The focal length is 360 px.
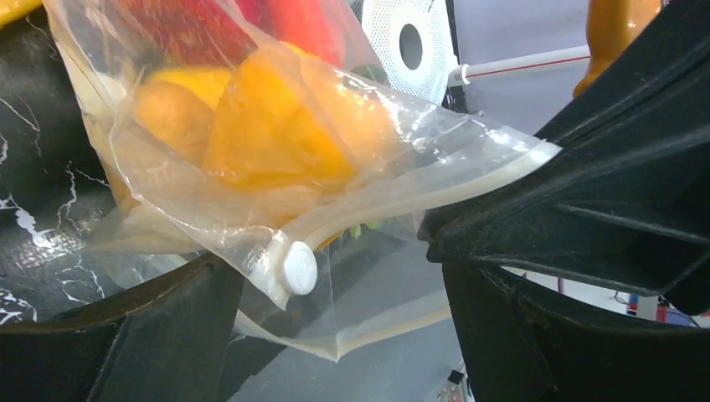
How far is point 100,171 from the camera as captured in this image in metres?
0.27

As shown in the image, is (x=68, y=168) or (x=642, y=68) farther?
(x=68, y=168)

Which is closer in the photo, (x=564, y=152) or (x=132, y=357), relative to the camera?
(x=132, y=357)

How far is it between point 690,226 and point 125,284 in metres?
0.34

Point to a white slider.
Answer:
(299, 266)

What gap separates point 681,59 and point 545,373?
3.40 inches

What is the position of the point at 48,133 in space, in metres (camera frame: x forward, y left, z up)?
(0.244, 0.205, 0.049)

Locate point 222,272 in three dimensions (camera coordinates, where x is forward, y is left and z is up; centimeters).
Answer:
(12.2, 4.3, -2.3)

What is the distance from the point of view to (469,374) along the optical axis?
11.6 centimetres

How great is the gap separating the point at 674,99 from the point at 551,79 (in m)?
0.69

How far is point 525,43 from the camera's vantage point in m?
0.67

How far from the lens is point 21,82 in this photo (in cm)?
23.2

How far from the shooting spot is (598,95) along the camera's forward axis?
10.0cm

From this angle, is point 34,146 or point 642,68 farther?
point 34,146

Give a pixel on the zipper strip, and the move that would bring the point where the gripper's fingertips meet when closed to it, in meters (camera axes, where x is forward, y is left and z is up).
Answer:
(435,197), offset (-0.055, -0.025, 0.020)

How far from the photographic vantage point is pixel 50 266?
0.25 m

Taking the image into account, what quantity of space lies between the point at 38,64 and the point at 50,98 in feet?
0.07

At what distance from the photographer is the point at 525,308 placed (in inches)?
3.18

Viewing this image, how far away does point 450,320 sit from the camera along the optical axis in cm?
77.5
